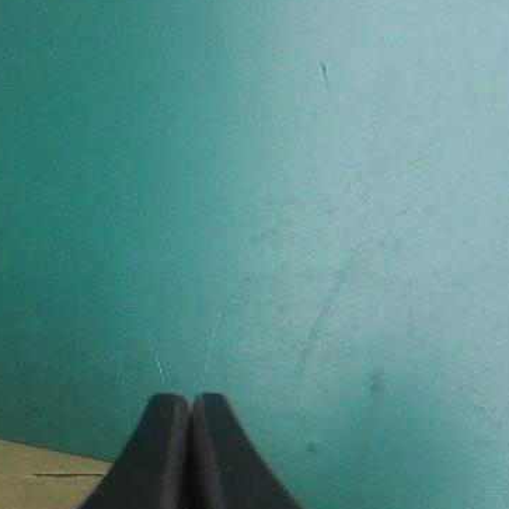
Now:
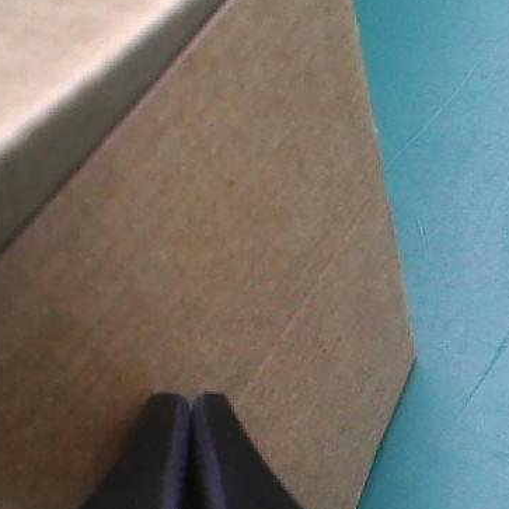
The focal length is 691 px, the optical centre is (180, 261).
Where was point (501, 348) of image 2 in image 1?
hidden
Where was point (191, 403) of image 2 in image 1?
on the gripper
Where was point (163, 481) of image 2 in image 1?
on the gripper
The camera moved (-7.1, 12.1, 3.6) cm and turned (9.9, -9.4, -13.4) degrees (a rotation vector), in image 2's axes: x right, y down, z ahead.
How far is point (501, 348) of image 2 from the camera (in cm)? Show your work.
Match in image 1: hidden, so can't triangulate
Depth ~ 23.9 cm
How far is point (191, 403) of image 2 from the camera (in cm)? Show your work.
Match in image 1: it moves with the camera, so can't triangulate
Depth ~ 12.6 cm
